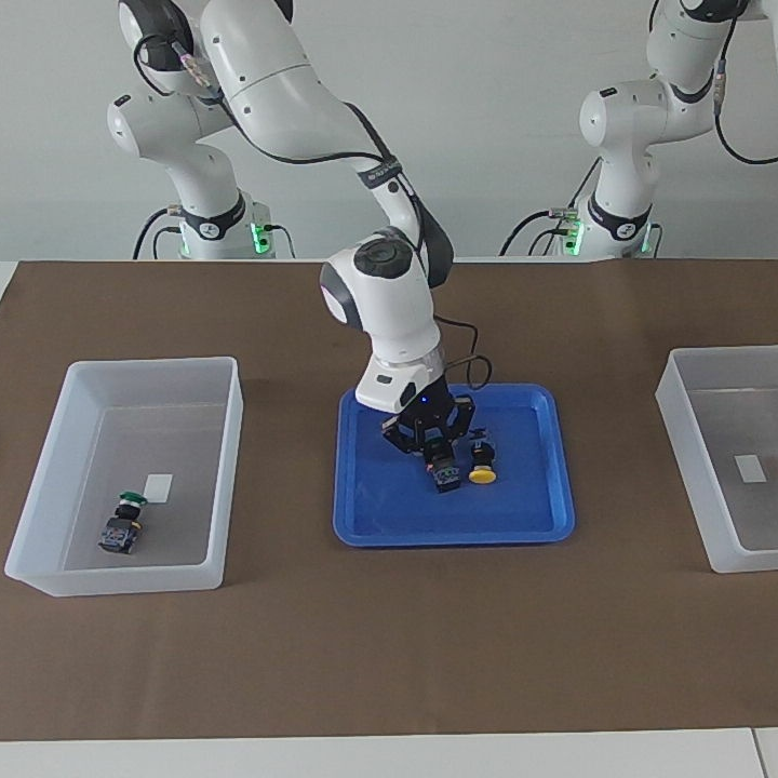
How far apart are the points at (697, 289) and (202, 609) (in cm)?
97.9
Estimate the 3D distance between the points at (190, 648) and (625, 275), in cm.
93.9
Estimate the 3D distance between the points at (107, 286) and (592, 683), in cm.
102.1
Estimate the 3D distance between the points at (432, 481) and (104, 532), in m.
0.453
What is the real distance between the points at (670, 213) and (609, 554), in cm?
139.7
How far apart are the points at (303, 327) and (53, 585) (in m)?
0.533
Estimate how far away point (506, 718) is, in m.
0.791
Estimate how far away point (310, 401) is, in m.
1.055
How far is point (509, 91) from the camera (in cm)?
165.8
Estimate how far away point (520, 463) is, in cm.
99.6
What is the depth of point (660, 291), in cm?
120.5
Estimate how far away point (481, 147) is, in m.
1.779
